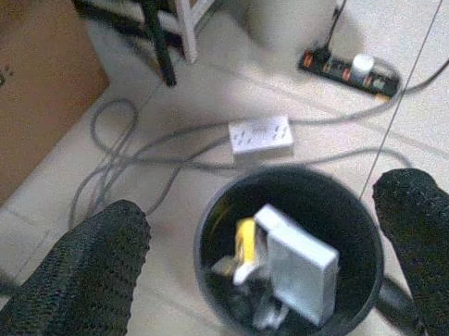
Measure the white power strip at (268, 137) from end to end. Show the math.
True size ≈ 13.0 cm
Endpoints: (230, 143), (292, 134)
Size in the image = √((292 − 230)² + (143 − 134)²) = 63 px
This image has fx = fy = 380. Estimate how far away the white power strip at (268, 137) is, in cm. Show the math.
Depth = focal length × true size ÷ size in the image = 380 × 13.0 ÷ 63 = 78.4 cm
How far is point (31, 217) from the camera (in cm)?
78.1
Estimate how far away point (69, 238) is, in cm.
7.7
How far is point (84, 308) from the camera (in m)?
0.07
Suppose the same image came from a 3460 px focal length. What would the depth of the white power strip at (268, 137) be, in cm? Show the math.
Depth = focal length × true size ÷ size in the image = 3460 × 13.0 ÷ 63 = 714.0 cm
